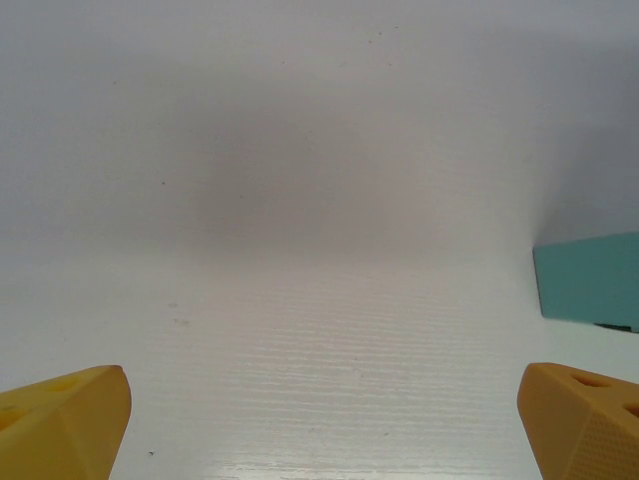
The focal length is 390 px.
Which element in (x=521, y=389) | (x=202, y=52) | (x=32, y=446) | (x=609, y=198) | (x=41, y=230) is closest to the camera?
(x=32, y=446)

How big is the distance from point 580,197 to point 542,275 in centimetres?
5.8

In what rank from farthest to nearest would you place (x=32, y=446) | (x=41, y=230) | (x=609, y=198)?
(x=609, y=198) → (x=41, y=230) → (x=32, y=446)

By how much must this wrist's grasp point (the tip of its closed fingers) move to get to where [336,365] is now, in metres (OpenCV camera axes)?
(0.009, 0.029, 0.105)

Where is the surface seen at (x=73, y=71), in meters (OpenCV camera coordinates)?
(-0.123, -0.085, 0.197)

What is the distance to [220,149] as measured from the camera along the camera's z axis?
0.204 metres

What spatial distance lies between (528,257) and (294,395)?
0.152 m

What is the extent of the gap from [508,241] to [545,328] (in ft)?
0.174

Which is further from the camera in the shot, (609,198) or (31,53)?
(609,198)

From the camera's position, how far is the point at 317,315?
0.202 m

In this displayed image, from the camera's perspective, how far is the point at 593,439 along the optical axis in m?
0.070

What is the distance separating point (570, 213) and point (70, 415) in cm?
25.7

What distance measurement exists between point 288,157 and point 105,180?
0.092 meters

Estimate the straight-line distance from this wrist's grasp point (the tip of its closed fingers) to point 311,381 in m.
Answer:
0.108

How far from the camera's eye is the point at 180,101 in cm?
20.3

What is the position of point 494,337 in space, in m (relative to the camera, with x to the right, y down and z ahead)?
(0.098, 0.054, 0.215)

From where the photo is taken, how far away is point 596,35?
9.72 inches

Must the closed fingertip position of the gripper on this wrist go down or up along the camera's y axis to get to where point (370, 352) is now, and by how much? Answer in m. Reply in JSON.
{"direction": "down", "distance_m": 0.024}

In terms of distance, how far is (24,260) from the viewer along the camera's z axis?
0.185 meters

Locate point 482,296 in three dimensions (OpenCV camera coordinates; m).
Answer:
(0.093, 0.031, 0.217)

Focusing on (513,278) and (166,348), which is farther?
(513,278)

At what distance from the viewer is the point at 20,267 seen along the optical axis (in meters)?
0.184

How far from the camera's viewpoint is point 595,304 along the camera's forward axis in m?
0.184

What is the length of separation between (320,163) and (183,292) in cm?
9.7

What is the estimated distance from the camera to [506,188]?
226 mm

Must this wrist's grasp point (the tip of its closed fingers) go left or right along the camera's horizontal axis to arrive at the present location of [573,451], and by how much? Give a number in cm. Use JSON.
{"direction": "right", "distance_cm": 4.8}

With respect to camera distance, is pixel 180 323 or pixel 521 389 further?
pixel 180 323
